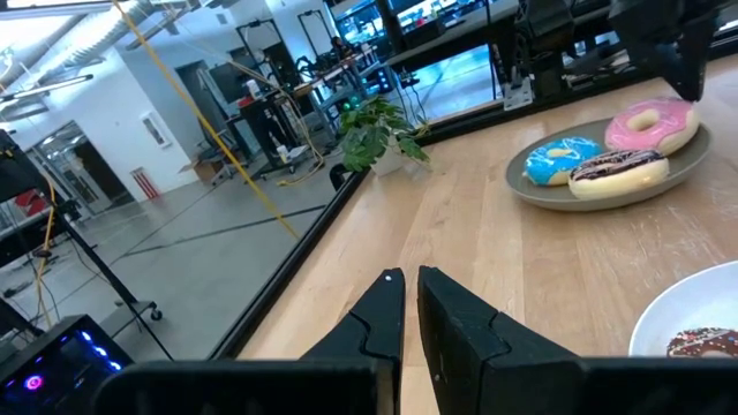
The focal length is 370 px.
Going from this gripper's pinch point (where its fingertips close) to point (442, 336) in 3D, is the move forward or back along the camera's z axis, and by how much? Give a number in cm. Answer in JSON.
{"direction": "back", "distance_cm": 3.0}

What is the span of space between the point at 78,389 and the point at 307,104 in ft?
11.447

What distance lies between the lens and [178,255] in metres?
3.557

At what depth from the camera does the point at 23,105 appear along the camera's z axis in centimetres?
456.5

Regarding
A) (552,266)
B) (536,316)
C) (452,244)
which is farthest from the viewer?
(452,244)

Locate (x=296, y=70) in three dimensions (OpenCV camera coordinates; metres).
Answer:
(-0.878, -1.639, 4.350)

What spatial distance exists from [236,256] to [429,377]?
292.9 cm

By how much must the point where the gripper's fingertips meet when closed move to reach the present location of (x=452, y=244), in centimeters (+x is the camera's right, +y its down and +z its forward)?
(8.2, 2.0, 31.9)

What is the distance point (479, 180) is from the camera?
538 millimetres

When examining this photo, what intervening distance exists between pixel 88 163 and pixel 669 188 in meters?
6.133

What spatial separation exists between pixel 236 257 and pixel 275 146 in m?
2.038

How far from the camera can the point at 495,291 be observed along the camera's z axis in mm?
337

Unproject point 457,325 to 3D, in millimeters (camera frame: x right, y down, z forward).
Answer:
(16, 21, 70)

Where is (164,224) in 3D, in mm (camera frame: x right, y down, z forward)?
(-2484, 156, 4438)

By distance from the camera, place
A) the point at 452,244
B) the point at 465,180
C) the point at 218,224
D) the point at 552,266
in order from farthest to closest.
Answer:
the point at 218,224 > the point at 465,180 > the point at 452,244 > the point at 552,266

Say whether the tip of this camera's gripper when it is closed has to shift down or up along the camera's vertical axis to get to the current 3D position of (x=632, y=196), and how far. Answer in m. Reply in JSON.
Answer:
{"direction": "up", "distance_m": 0.032}

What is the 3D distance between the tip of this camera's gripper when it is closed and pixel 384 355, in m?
0.052

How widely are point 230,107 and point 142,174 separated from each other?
1.648 metres

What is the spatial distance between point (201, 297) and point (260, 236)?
713 millimetres

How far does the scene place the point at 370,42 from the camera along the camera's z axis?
13.459 feet

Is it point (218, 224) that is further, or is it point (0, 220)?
point (218, 224)

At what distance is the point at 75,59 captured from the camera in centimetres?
461.4

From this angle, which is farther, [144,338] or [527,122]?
[144,338]

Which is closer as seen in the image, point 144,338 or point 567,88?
point 567,88

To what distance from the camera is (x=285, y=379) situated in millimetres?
35

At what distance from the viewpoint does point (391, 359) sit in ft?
0.190

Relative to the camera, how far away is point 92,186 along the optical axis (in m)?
4.949
